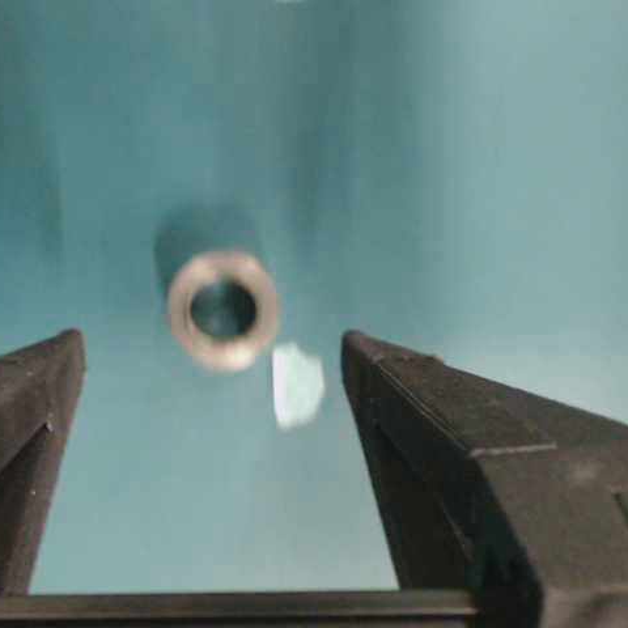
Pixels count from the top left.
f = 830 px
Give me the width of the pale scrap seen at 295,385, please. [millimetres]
12 millimetres
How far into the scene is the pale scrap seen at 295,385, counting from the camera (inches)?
7.7 inches
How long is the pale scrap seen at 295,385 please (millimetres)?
19 millimetres
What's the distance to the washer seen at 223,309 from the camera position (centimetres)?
18.5 centimetres
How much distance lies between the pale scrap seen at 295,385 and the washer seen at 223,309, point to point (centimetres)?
2.6 centimetres
